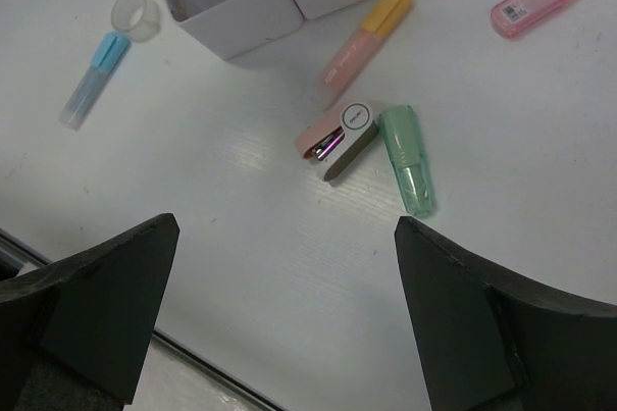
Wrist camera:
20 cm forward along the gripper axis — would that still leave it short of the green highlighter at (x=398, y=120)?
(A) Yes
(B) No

(B) No

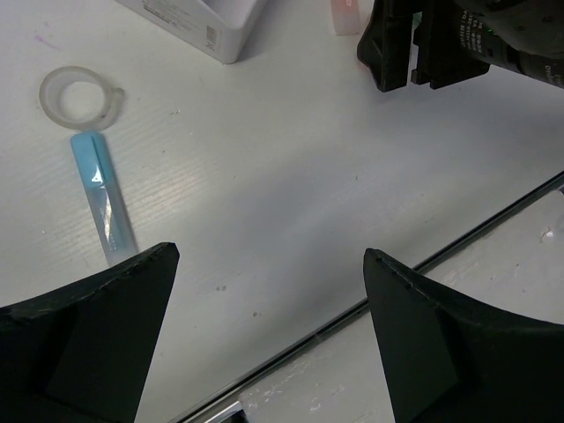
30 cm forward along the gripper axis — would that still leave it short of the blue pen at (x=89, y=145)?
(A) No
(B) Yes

(A) No

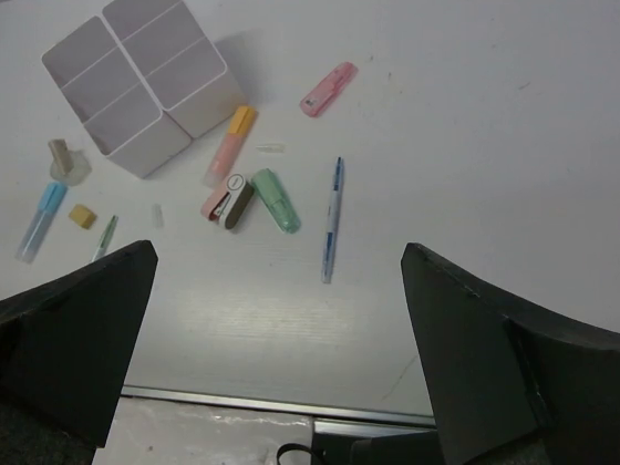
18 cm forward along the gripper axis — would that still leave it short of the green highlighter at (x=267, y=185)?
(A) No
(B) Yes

(B) Yes

